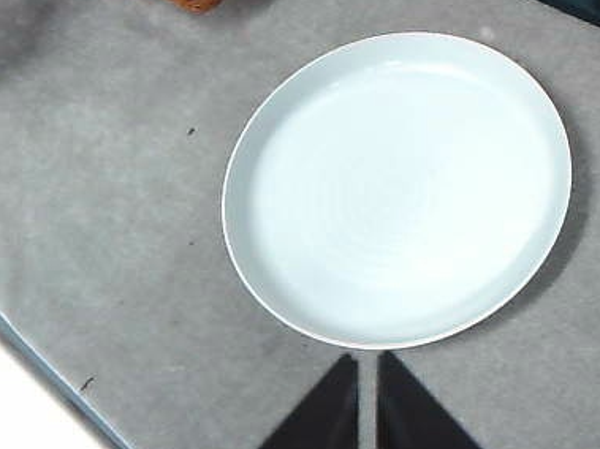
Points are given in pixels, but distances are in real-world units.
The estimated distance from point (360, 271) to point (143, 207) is 14.5 cm.
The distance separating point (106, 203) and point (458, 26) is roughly 23.8 cm.
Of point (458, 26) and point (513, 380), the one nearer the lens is point (513, 380).
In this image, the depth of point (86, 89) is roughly 49.2 cm.
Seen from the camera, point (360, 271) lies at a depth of 36.8 cm.
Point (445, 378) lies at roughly 33.6 cm from the camera.
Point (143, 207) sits 43.6 cm from the camera.
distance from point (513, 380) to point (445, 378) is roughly 3.2 cm
